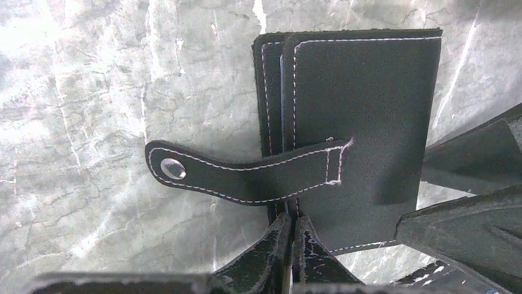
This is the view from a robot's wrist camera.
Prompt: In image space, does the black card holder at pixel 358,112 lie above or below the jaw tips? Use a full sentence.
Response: The black card holder at pixel 358,112 appears above the jaw tips in the picture.

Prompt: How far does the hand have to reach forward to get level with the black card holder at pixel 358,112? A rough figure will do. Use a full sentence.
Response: The forward offset of the black card holder at pixel 358,112 from the gripper's fingertips along the tool axis is 0.03 m.

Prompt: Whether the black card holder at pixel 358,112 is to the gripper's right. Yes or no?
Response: Yes

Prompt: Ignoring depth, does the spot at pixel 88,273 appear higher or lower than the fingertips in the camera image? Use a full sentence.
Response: In the camera image, the spot at pixel 88,273 appears lower than the fingertips.

